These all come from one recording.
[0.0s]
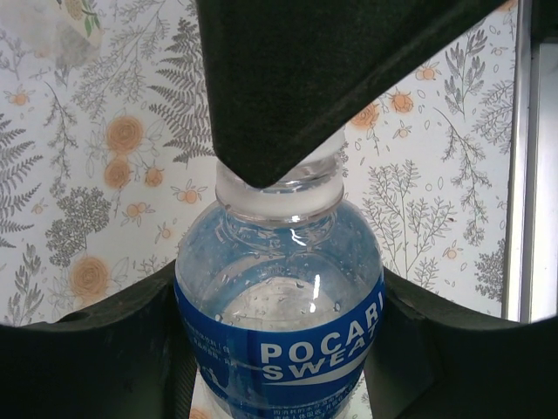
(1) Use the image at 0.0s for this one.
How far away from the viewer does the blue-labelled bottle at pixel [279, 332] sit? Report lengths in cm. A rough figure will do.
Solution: Relative to the camera, the blue-labelled bottle at pixel [279, 332] sits at a depth of 8cm.
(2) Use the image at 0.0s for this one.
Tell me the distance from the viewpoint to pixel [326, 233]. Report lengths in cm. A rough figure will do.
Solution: Along the camera's viewing axis, pixel [326, 233] is 9cm out.
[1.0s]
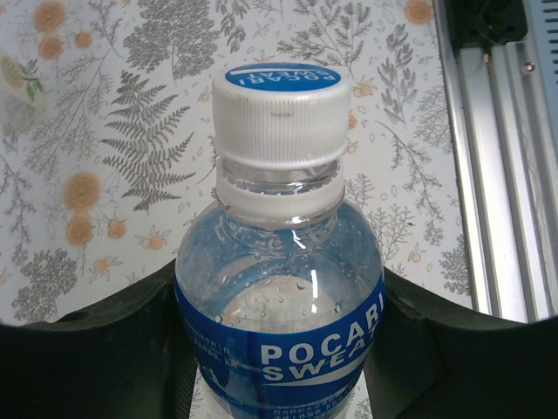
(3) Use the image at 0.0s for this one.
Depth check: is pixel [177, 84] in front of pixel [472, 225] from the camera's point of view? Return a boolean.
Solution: False
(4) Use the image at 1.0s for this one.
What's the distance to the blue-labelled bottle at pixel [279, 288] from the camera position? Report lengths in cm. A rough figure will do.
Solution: The distance from the camera to the blue-labelled bottle at pixel [279, 288] is 8cm.
